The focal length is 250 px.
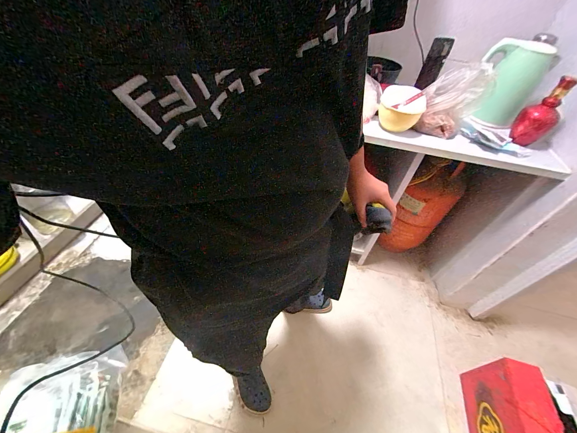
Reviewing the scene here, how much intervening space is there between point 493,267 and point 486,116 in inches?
25.49

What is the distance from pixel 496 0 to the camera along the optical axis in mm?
936

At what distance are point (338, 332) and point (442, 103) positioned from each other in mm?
1011

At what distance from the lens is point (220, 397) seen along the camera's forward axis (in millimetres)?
922

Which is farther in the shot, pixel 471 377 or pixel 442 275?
pixel 442 275

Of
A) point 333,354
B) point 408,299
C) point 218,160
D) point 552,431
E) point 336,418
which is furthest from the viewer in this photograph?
point 408,299

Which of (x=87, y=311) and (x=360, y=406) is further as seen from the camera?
(x=87, y=311)

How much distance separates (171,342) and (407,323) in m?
1.048

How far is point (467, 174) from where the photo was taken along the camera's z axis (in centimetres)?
104.9

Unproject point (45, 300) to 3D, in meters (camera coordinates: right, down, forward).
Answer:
(-1.088, 0.374, 1.115)

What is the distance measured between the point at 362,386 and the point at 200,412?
2.055 feet

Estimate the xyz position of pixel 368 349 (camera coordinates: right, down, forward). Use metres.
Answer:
(0.358, 0.591, 1.109)

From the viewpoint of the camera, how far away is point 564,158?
0.830 m

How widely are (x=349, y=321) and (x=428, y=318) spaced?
1.240ft

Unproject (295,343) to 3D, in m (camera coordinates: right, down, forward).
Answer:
(0.032, 0.553, 1.084)

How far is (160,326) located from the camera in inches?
42.66

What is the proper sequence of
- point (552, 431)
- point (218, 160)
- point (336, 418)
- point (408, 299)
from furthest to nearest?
1. point (408, 299)
2. point (336, 418)
3. point (552, 431)
4. point (218, 160)

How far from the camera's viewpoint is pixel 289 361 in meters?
1.034

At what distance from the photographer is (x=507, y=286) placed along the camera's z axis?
103.7 centimetres

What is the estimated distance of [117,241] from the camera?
4.323 ft

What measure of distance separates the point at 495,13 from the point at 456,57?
0.897ft

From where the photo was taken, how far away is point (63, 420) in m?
0.377

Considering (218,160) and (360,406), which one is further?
(360,406)
